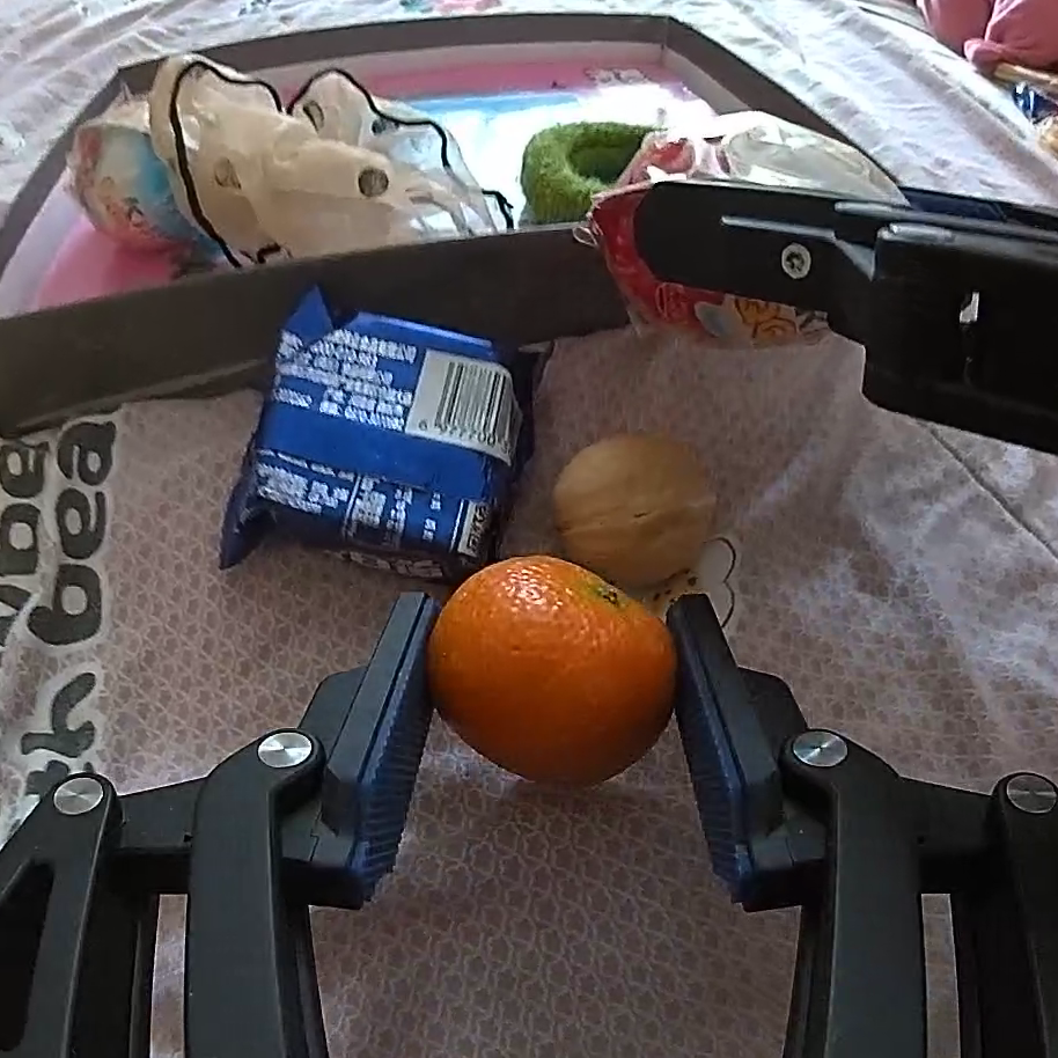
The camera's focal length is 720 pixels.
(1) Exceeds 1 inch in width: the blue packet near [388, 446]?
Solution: Yes
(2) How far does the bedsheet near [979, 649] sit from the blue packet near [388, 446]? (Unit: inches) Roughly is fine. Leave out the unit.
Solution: 6
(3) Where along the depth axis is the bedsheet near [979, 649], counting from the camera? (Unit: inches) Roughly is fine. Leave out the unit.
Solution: 6
